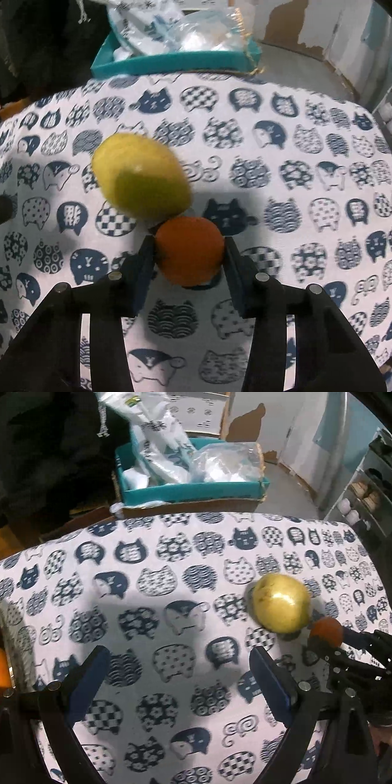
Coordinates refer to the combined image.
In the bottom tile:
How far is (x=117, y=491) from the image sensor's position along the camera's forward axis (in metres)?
0.34

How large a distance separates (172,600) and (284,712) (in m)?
0.15

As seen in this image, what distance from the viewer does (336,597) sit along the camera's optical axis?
0.25 metres

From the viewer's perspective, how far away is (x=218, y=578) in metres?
0.22

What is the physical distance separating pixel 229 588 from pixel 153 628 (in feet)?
0.33

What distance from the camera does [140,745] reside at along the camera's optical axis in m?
0.11

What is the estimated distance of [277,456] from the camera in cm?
131.5

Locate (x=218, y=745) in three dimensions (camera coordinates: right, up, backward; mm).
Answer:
(27, -156, -133)

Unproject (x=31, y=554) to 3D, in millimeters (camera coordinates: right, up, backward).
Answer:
(-226, 51, -178)

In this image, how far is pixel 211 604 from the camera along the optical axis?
0.20 metres

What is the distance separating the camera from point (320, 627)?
0.17 meters

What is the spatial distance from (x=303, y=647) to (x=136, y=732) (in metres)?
0.22

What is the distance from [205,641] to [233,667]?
4.1 cm

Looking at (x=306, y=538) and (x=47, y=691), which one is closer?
(x=47, y=691)

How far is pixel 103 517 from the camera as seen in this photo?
53.7 cm

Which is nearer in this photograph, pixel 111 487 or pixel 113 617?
pixel 113 617

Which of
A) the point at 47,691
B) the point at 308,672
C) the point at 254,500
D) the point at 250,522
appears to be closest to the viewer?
the point at 47,691

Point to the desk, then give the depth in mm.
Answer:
(168, 579), 204 mm
